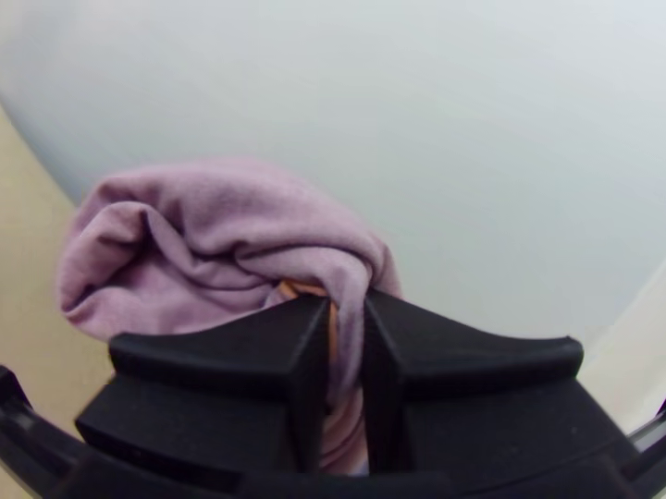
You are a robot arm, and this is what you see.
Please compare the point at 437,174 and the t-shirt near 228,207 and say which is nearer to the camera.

The t-shirt near 228,207 is closest.

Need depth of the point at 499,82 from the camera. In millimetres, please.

303 mm from the camera.

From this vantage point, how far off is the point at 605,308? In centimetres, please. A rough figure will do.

Somewhere near 48 cm.

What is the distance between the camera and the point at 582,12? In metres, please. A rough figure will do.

It's 0.23 m away.

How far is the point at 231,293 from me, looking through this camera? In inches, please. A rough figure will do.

It's 4 in away.

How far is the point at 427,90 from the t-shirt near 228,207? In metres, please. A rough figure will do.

It comes to 0.31 m.

